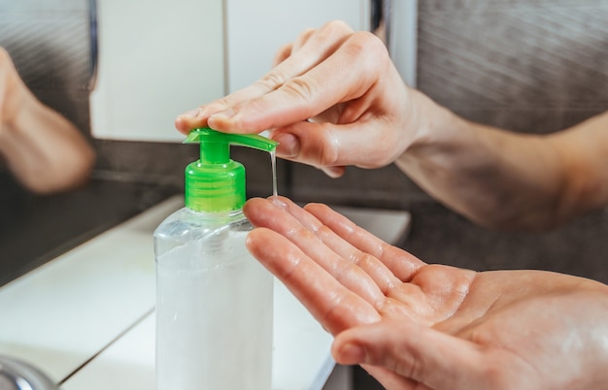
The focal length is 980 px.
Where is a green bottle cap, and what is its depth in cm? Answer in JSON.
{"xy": [219, 170], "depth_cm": 52.9}
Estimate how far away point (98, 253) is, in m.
0.722
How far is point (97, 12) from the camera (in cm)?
69.0
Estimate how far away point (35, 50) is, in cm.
61.8
